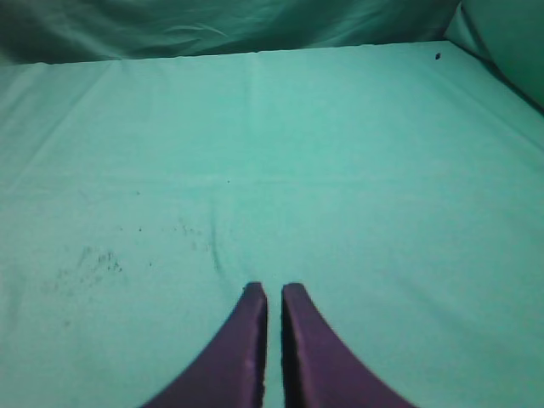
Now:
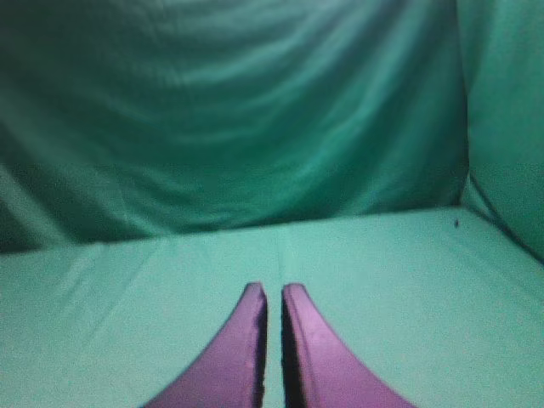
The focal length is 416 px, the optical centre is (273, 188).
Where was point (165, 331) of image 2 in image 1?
[119, 153]
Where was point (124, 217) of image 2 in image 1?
[67, 34]
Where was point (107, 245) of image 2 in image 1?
[51, 65]
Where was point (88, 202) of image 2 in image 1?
[22, 13]
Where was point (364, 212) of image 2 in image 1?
[341, 42]
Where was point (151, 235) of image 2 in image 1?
[101, 56]
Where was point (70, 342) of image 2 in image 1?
[14, 162]
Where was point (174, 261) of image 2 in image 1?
[128, 85]
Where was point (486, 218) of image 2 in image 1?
[470, 51]
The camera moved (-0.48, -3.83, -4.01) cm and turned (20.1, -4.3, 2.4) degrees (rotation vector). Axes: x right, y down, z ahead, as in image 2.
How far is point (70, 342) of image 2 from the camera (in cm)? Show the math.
Same point in image 1: (14, 162)
Lens distortion: small
Without the rotation = (14, 162) rotated by (-20.1, 4.3, -2.4) degrees = (48, 320)
Parallax in x = 48 - 70 = -22 px
Pixels from centre = 48 - 273 = -225 px
Depth = (focal length * move right - pixels from centre * move ahead) / parallax = (416 * (-0.48) - (-225) * (-4.01)) / (-22) = (-199.68 - 902.25) / (-22) = -1101.93 / (-22) = 50.1 cm
